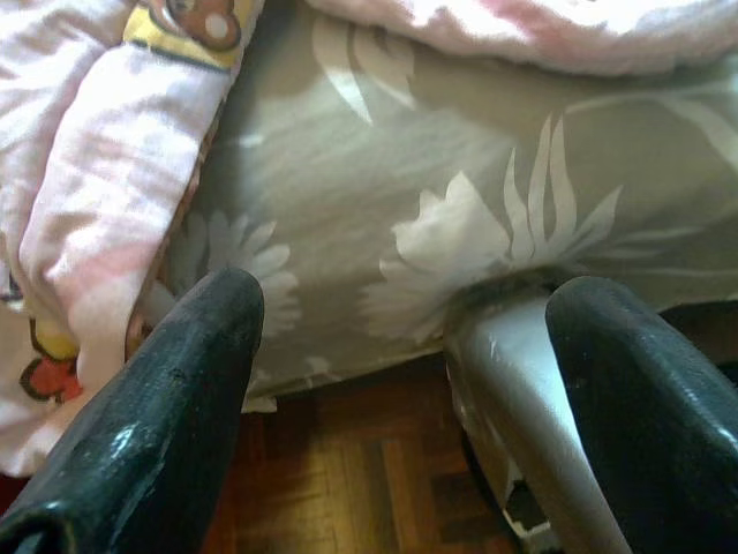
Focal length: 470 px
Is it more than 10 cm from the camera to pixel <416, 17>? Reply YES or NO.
YES
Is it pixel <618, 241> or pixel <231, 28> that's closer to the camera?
Closer: pixel <231, 28>
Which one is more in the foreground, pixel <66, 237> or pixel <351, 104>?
Pixel <66, 237>, it seems.
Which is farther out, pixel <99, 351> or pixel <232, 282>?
I'd go with pixel <99, 351>.
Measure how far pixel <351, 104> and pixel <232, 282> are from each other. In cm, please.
14.2 cm
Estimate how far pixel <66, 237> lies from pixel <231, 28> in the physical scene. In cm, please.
My estimate is 10.8 cm.
